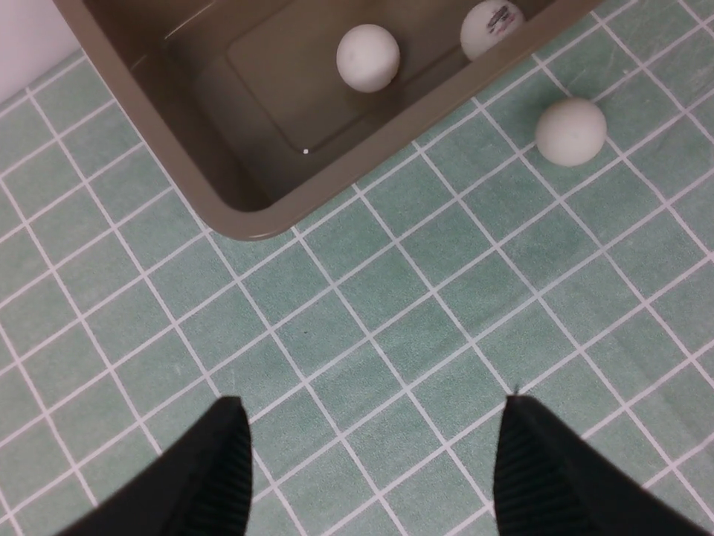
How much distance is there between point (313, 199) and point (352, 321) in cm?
10.2

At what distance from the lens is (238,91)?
17.96 inches

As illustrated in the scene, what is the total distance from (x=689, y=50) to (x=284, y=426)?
1.133ft

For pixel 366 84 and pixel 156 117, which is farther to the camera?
pixel 366 84

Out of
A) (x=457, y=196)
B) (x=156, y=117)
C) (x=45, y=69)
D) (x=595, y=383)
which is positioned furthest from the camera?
(x=45, y=69)

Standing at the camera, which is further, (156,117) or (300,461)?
(300,461)

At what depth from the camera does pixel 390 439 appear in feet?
1.281

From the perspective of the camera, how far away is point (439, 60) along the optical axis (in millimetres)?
446

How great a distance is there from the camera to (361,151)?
33.7 cm

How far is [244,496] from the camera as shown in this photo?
11.1 cm

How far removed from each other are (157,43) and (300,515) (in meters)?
0.324

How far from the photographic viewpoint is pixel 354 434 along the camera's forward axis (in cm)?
39.3

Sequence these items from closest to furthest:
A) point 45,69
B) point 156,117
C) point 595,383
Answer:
point 156,117
point 595,383
point 45,69

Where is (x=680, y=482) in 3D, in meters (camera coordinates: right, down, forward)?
(0.177, 0.118, 0.368)

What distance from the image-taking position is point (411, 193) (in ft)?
1.395

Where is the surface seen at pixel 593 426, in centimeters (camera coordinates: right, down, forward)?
(13.4, 9.0, 38.0)

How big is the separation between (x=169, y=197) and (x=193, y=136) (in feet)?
0.225

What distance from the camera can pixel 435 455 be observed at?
15.17 inches

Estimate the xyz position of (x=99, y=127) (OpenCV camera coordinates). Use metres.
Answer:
(-0.176, -0.096, 0.462)

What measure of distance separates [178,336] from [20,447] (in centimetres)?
11.7

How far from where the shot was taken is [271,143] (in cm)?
44.4

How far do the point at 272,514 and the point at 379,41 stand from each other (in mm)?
291

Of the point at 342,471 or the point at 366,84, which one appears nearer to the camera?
the point at 342,471
